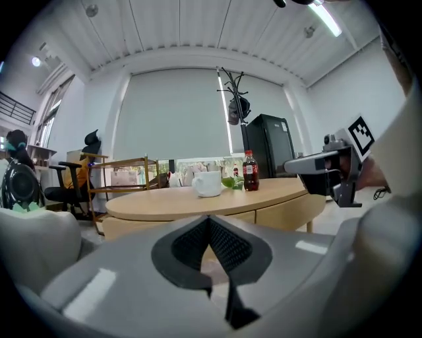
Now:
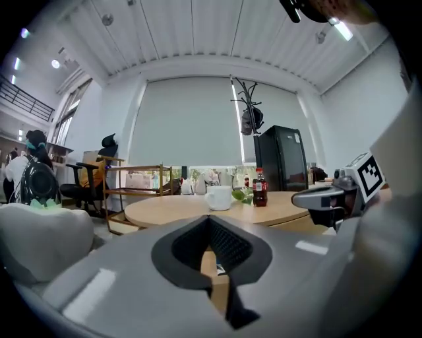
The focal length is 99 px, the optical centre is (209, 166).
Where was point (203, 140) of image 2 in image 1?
[190, 132]
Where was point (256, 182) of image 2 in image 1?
[246, 165]
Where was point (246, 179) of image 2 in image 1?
[235, 169]
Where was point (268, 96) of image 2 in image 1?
[254, 88]
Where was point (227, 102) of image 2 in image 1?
[213, 93]
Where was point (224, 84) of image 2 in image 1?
[210, 76]
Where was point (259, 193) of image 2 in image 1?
[250, 177]
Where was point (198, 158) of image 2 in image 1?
[185, 150]
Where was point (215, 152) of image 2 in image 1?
[203, 144]
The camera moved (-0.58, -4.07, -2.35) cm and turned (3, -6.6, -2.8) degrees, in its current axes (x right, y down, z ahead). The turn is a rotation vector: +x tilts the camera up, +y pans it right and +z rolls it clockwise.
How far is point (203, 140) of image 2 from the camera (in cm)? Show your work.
Match in image 1: (190, 132)
Lens distortion: small
Without the rotation = (190, 132) rotated by (-3, 6.6, 2.8) degrees = (203, 138)
Parallax in y = 138 - 140 = -2 px, too small to triangulate
Depth ≈ 145.3 cm
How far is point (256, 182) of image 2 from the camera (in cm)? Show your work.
Match in image 1: (246, 165)
Lens distortion: small
Without the rotation = (246, 165) rotated by (-3, 6.6, 2.8) degrees = (260, 172)
Parallax in y = 172 - 182 = -10 px
Pixels from centre = 172 - 166 = 6 px
Depth = (focal length × move down - pixels from centre × move ahead) / parallax = (99 × (-4.07) - 6 × (-2.35)) / (-10) = (-402.93 - (-14.1)) / (-10) = -388.83 / (-10) = 38.9 cm
